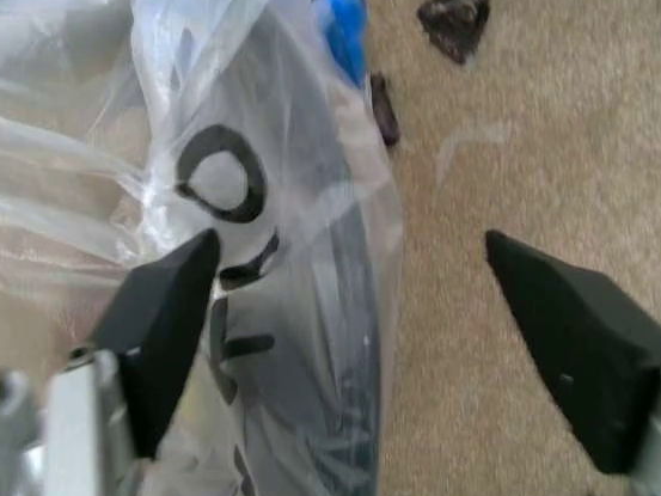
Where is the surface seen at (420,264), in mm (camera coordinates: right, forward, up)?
(79, 352, -11)

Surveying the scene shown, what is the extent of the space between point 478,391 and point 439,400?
1.26 inches

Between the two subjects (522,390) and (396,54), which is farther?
(396,54)

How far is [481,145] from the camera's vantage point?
1.171 feet

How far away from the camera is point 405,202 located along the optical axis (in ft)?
1.193

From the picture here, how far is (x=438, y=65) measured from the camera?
376 mm

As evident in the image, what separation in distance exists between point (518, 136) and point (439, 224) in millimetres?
90

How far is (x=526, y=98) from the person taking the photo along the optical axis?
0.355m

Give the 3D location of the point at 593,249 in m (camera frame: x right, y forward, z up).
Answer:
(0.214, 0.325, -0.001)

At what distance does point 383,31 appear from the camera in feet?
1.288

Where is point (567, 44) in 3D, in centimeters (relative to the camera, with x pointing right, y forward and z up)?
(21.1, 35.4, 13.6)

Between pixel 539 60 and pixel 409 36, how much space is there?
0.119 metres

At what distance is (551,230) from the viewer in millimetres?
334

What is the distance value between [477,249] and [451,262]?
0.93 inches

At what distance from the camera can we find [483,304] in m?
0.335

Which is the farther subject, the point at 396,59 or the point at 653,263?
the point at 396,59

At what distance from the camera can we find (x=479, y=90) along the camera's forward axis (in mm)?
364

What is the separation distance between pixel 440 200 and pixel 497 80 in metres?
0.099

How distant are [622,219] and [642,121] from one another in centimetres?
6.6

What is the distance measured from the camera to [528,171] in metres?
0.345
